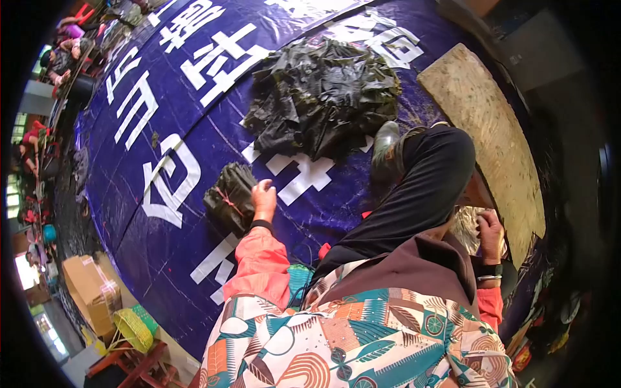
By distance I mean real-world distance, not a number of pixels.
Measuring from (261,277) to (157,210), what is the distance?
2.639 feet

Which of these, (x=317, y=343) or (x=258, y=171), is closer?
(x=317, y=343)

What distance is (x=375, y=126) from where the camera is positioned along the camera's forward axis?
694mm

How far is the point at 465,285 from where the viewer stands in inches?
7.73

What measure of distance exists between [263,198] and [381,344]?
1.474 ft

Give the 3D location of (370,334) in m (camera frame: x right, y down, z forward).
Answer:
(0.051, 0.121, 0.135)

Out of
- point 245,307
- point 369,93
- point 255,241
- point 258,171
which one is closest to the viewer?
point 245,307

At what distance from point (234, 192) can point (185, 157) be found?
1.101ft

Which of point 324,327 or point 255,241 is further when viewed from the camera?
point 255,241

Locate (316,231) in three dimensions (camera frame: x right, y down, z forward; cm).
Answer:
(1.9, 14.0, 74.3)

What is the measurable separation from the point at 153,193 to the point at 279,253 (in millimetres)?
796

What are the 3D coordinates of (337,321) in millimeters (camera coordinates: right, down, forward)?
(23, 115, 151)

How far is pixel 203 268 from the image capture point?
0.761 m

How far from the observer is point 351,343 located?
127mm

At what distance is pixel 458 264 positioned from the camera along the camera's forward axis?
21.8 cm

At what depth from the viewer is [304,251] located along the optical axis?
0.743m

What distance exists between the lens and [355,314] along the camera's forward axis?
0.159 m

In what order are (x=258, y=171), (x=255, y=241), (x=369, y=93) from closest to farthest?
(x=255, y=241) → (x=369, y=93) → (x=258, y=171)

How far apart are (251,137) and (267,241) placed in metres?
0.472

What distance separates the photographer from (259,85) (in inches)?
28.38

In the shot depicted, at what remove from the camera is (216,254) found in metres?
0.757

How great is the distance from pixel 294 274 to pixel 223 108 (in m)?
0.732

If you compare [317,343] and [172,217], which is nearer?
[317,343]
